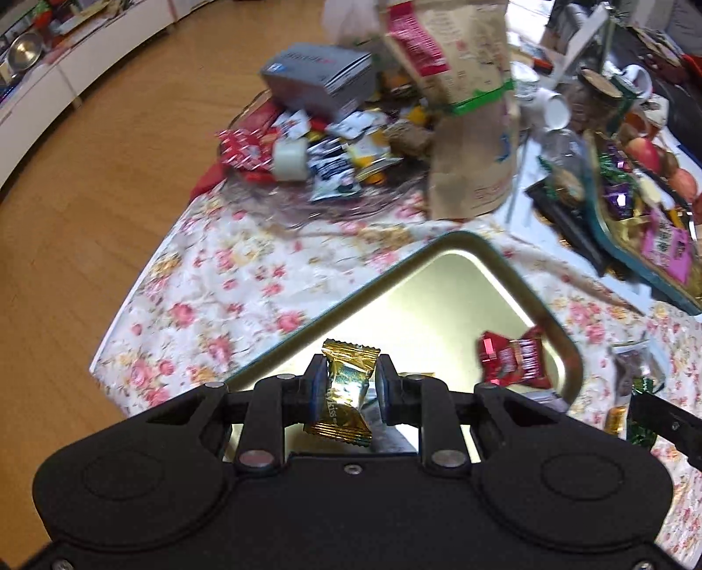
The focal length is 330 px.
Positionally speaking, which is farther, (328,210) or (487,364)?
(328,210)

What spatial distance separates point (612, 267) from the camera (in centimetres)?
31.0

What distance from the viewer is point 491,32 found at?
23.7 cm

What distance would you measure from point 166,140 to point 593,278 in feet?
3.540

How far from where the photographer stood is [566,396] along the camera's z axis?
0.828 feet

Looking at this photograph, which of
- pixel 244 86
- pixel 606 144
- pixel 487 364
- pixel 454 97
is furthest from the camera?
pixel 244 86

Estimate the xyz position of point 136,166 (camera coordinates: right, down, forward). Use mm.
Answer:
(-648, -354, 770)

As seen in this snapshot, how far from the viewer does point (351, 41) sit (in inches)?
12.04

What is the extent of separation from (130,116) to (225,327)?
3.746 feet

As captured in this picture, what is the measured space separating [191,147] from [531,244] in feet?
2.881

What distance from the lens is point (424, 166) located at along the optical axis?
0.332 m

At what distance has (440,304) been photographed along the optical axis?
0.990 ft

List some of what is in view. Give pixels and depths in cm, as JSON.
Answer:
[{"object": "gold candy", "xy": [347, 395], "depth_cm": 13.7}, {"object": "rounded metal tin", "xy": [439, 281], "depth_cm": 31.1}]

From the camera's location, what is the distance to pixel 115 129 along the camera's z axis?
855mm

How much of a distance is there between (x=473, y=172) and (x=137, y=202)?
2.701 ft

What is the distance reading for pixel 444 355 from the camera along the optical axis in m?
0.282

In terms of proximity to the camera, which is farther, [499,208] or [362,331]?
[499,208]

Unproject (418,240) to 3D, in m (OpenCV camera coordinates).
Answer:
(0.063, -0.045, 0.319)
